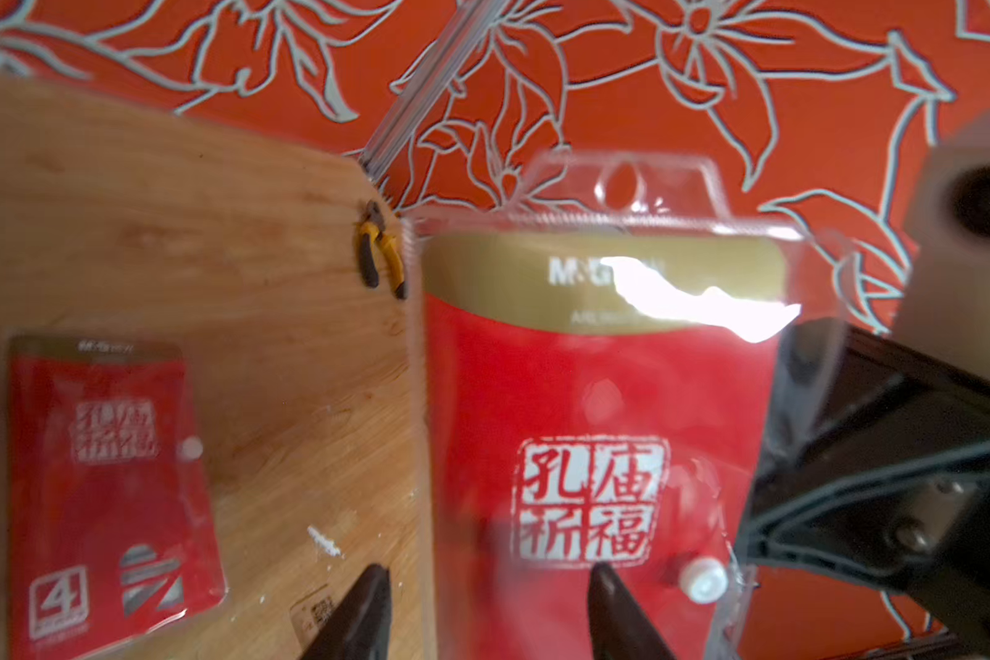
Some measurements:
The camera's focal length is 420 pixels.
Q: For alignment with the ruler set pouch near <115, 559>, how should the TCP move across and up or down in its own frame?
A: left: 181 mm and down: 89 mm
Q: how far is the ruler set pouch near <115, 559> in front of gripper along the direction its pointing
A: 75 mm
